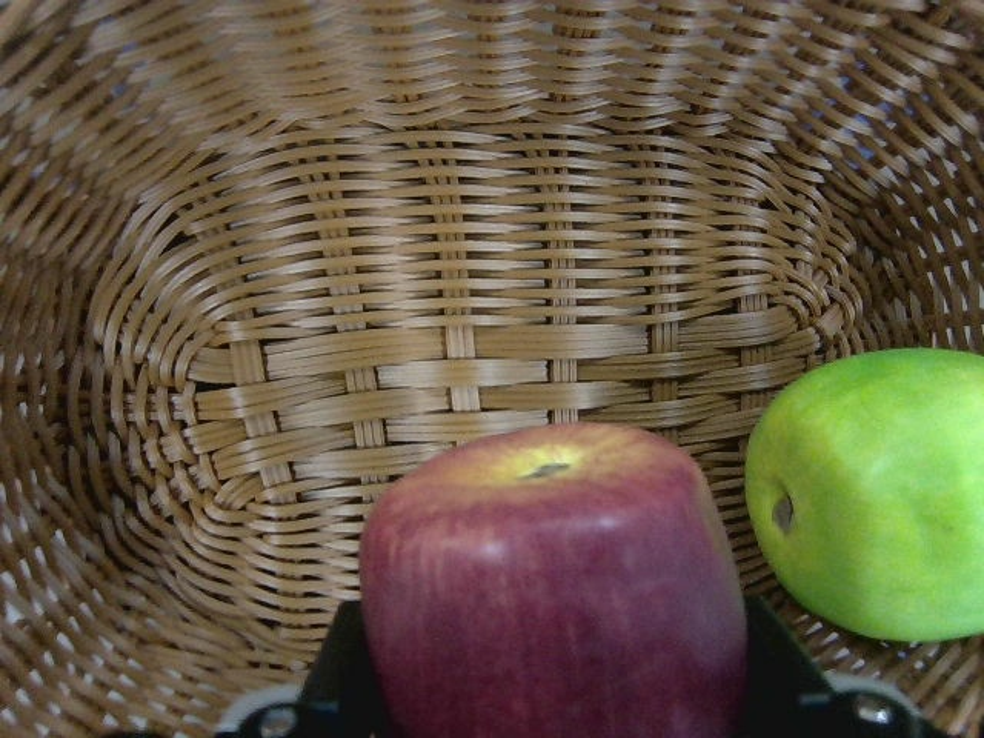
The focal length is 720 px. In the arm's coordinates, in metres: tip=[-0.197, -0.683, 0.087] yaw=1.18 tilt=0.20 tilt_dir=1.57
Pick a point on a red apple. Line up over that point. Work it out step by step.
Red apple: at (554, 601)
Spot straight below the gripper: (547, 626)
Gap right in the picture ~ -0.008 m
Gap up in the picture ~ 0.018 m
Picture right, in the arm's axes = (cos(yaw), sin(yaw)) = (cos(1.18), sin(1.18)) = (0.381, 0.925)
Picture up, in the arm's axes = (-sin(yaw), cos(yaw)) = (-0.925, 0.381)
Move = gap right * picture right + gap up * picture up = -0.008 * (0.381, 0.925) + 0.018 * (-0.925, 0.381) = (-0.020, -0.001) m
Goal = tip + move = (-0.197, -0.683) + (-0.020, -0.001) = (-0.217, -0.684) m
Length of the move = sqrt((-0.020)**2 + (-0.001)**2) = 0.02002 m
Lined up before moving (within 0.02 m)? 0.02002 >= 0.02, so no
